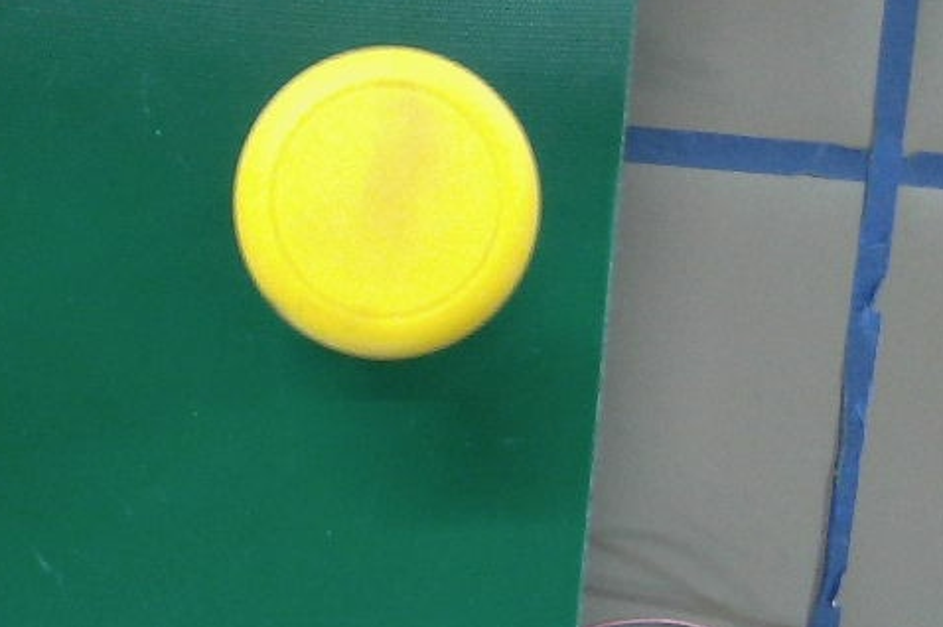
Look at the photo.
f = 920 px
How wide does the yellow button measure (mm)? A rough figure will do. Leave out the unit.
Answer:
48
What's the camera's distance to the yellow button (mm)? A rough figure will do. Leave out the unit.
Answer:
142
